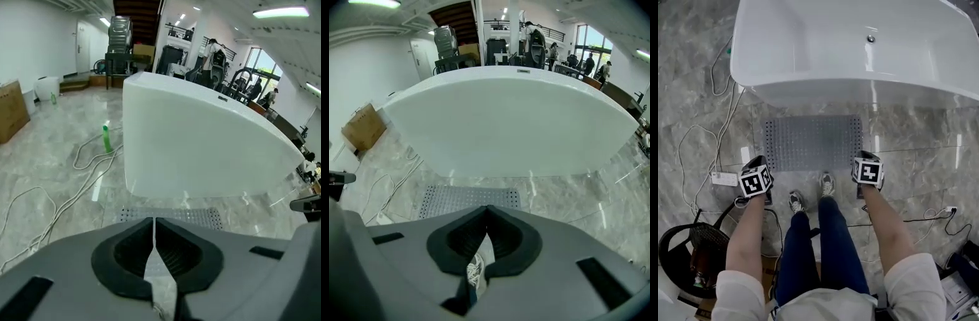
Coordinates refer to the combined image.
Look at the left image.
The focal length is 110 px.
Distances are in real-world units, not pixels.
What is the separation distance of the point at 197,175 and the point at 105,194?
1.707ft

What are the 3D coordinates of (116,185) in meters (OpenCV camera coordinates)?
(-0.273, 0.156, 0.615)

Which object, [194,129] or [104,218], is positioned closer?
[194,129]

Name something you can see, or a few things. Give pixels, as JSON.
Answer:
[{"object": "grey strip", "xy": [169, 215]}]

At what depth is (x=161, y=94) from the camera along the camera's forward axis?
227mm

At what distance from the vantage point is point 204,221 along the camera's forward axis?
1.899 ft

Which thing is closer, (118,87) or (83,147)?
(83,147)

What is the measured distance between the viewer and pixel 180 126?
0.302 meters

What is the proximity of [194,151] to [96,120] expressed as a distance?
118.0cm

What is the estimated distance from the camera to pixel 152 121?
0.930 feet

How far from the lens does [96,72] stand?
2.450 metres

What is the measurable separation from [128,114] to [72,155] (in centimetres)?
71.9

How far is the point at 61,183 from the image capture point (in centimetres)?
51.4

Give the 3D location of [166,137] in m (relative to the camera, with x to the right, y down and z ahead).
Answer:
(0.019, -0.073, 0.324)

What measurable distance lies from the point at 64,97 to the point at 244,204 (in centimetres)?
328.6

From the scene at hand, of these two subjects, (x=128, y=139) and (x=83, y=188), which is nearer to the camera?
(x=128, y=139)

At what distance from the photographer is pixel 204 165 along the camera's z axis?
0.450 meters

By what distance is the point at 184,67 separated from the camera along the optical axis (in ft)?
6.274
